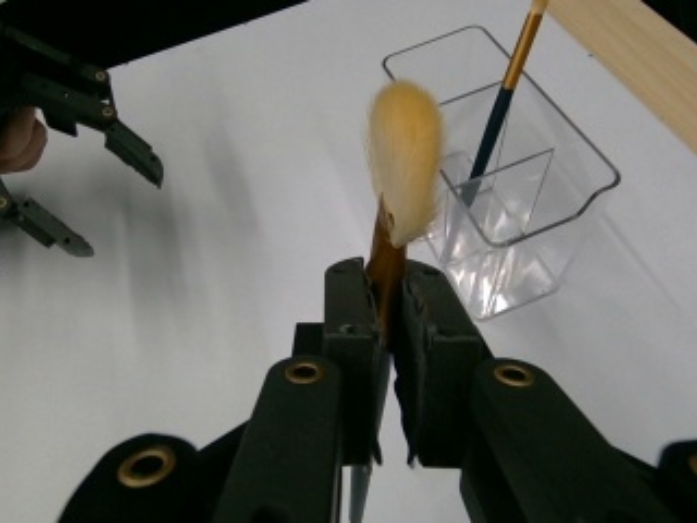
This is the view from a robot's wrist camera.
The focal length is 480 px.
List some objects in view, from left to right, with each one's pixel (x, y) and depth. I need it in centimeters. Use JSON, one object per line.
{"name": "dark blue paintbrush", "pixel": [517, 59], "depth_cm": 23.4}
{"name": "clear plastic container", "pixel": [552, 138], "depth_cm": 23.6}

